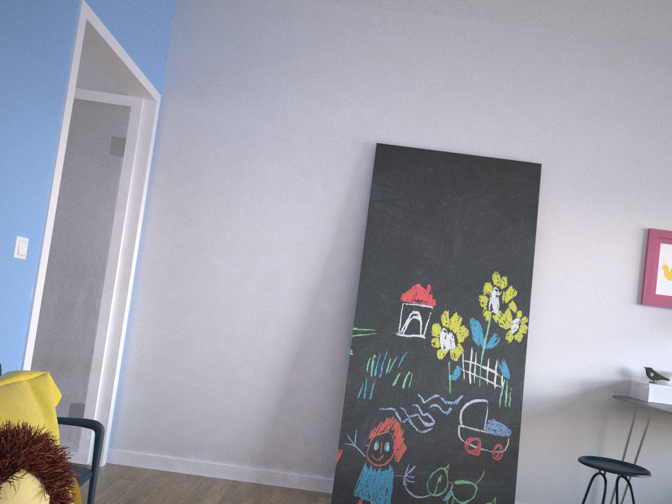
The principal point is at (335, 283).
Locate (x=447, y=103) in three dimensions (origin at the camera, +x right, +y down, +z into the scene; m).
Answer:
(0.65, -1.06, 3.40)

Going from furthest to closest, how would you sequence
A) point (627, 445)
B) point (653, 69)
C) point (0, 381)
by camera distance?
point (653, 69), point (627, 445), point (0, 381)

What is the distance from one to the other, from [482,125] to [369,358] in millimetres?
1514

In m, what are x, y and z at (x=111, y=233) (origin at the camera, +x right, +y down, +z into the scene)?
(-1.26, -0.28, 3.26)

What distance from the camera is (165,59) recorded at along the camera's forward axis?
3392 millimetres

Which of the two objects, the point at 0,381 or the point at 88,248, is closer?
the point at 0,381

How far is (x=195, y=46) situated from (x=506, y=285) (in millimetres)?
2282

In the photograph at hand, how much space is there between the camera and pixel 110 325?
3248 millimetres

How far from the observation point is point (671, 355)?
3.31 m

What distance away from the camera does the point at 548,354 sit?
10.9ft

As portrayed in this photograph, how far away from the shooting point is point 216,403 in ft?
10.9

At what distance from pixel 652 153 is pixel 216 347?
9.06ft

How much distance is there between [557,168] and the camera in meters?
3.38

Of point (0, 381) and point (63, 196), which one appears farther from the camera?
point (63, 196)

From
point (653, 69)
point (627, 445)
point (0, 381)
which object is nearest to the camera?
point (0, 381)

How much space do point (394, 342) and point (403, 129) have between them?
1.24m

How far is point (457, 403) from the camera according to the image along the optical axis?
3.13 m

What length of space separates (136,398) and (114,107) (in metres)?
1.66

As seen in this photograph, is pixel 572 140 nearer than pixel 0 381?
No

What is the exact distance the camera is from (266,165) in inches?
133

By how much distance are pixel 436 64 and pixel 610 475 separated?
2557 mm

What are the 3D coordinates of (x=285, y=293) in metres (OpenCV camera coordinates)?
(-0.29, 0.06, 3.34)

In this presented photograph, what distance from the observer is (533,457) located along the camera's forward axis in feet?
10.8
